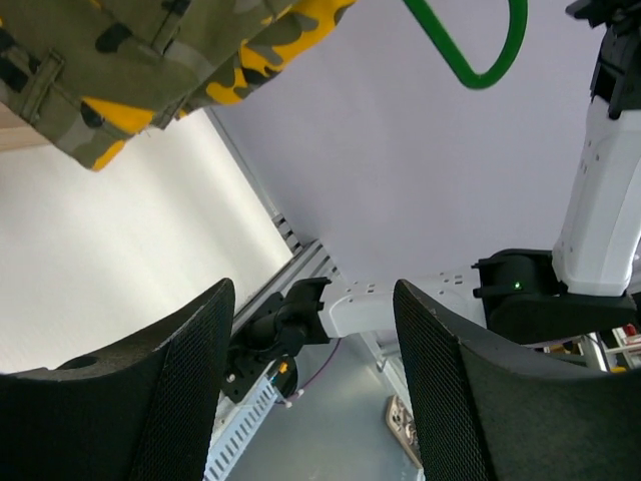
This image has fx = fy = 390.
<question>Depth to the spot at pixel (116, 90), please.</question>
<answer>About 9.5 in from the camera.</answer>
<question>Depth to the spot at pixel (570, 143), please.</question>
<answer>About 25.0 in from the camera.</answer>
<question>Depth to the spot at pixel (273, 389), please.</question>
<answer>About 23.1 in from the camera.</answer>
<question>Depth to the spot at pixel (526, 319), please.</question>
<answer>About 15.4 in from the camera.</answer>
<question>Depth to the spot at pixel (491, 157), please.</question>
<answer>About 26.9 in from the camera.</answer>
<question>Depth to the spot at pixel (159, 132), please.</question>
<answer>About 24.0 in from the camera.</answer>
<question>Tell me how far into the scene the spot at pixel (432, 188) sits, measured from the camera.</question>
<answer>I'd estimate 29.1 in.</answer>
